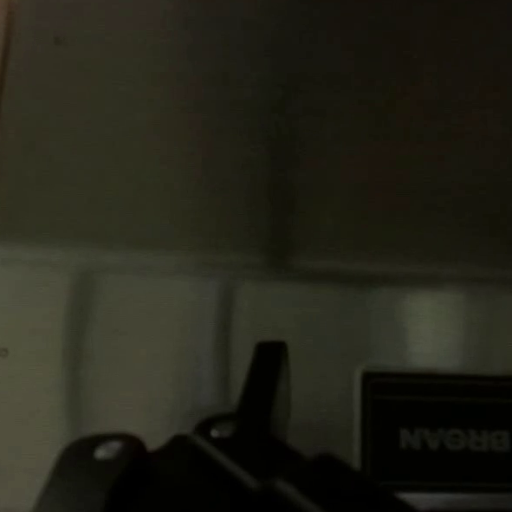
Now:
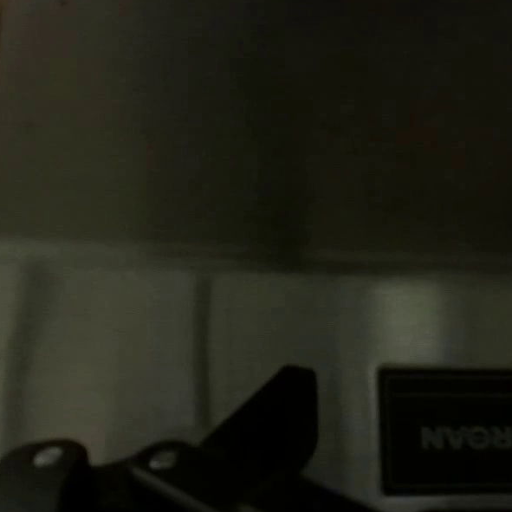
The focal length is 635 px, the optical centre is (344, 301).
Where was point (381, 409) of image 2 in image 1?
[364, 410]
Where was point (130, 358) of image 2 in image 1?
[130, 357]
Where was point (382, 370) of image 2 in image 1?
[366, 373]
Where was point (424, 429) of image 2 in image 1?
[402, 430]
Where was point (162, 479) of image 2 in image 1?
on the gripper
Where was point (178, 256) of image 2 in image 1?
[176, 261]
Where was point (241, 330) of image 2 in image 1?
[234, 332]
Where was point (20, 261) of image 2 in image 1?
[30, 263]
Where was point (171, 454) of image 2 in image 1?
on the gripper
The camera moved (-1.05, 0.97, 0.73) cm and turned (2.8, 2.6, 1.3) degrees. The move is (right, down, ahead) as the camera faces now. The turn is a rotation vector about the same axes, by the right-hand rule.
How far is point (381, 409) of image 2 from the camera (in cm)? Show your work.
Match in image 1: (364, 410)
Lens distortion: small
Corrected for the turn = (364, 410) rotated by (-2.8, -2.6, -1.3) degrees = (338, 442)
Shift in x = 338 - 381 = -43 px
Pixels from centre = 338 - 344 = -6 px
Depth = (focal length * move right - pixels from centre * move ahead) / shift = (635 * (-1.05) - (-6) * 0.73) / (-43) = (-666.75 - (-4.38)) / (-43) = -662.37 / (-43) = 15.4 cm
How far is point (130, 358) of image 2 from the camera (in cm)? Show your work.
Match in image 1: (130, 357)
Lens distortion: small
Corrected for the turn = (130, 357) rotated by (-2.8, -2.6, -1.3) degrees = (98, 395)
Shift in y = 395 - 358 = 37 px
Pixels from centre = 395 - 301 = 94 px
Depth = (focal length * move down - pixels from centre * move ahead) / shift = (635 * 0.97 - 94 * 0.73) / 37 = (615.95 - 68.62) / 37 = 547.33 / 37 = 14.8 cm
